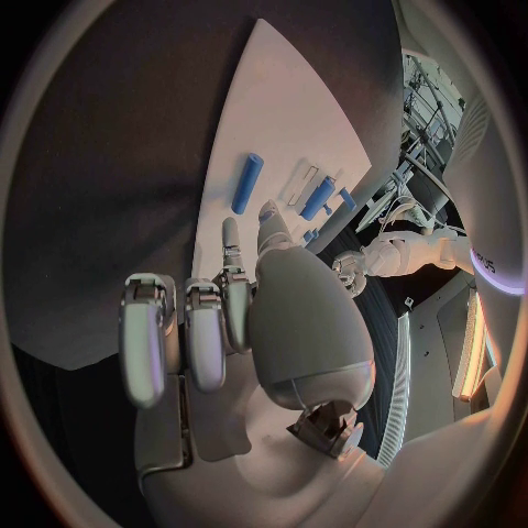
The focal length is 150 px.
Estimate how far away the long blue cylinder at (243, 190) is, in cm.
12.0
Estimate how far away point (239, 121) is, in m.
0.089
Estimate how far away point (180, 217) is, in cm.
12.7
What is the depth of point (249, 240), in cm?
23.1
